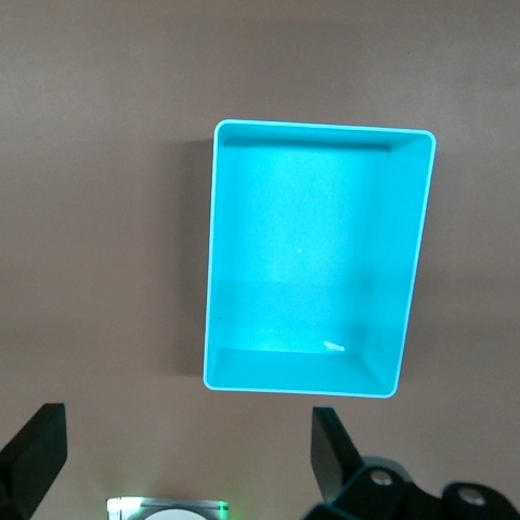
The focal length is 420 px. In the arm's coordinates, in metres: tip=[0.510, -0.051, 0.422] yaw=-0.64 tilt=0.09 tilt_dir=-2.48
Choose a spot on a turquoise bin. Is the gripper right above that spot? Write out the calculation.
Turquoise bin: pixel (320, 205)
Where the gripper would land: (216, 244)
Gap right in the picture ≈ 0.140 m
Gap up in the picture ≈ 0.052 m
Picture right, in the arm's axes = (cos(yaw), sin(yaw)) = (cos(-0.64), sin(-0.64)) = (0.802, -0.597)
Picture up, in the arm's axes = (-sin(yaw), cos(yaw)) = (0.597, 0.802)
Move = gap right × picture right + gap up × picture up = 0.140 × (0.802, -0.597) + 0.052 × (0.597, 0.802) = (0.143, -0.042) m
New position = tip + move = (0.510, -0.051) + (0.143, -0.042) = (0.653, -0.093) m
Length of the move = √(0.143² + (-0.042)²) = 0.149 m
Lined up (within 0.02 m)? 0.149 ≥ 0.02, so no
